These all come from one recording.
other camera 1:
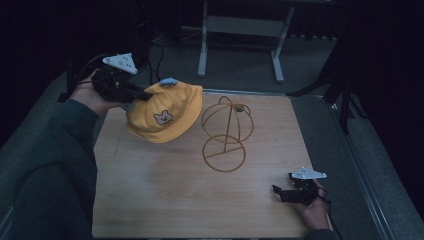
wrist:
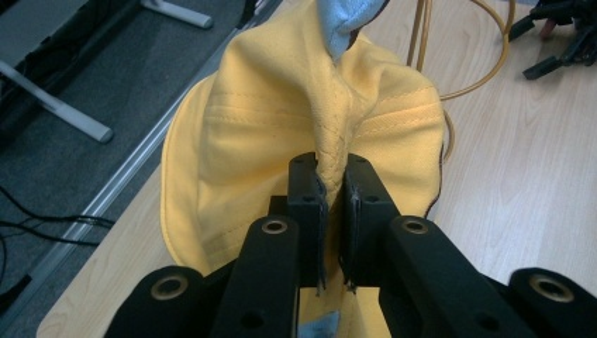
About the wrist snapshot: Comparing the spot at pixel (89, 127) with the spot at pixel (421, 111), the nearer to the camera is the spot at pixel (421, 111).
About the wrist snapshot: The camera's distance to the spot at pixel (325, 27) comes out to 96 mm.
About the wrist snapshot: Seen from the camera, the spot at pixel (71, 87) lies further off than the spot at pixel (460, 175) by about 1108 mm.
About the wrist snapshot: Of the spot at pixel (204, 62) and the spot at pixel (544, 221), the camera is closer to the spot at pixel (544, 221).
